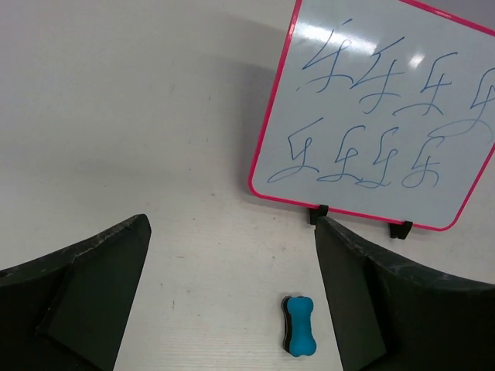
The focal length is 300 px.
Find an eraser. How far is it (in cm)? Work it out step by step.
Position in the image: (299, 326)
Edge pixels: (284, 326), (311, 325)
Size in pixels = √((311 − 284)² + (326 − 325)²) = 27 px
Real size ≈ 3.4 cm
Depth = focal length × real size ÷ size in pixels = 300 × 3.4 ÷ 27 = 37.8 cm
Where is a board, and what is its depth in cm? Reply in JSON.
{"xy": [371, 116], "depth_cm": 39.6}
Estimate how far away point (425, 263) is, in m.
0.492
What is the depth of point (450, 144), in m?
0.428
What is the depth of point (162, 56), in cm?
45.8
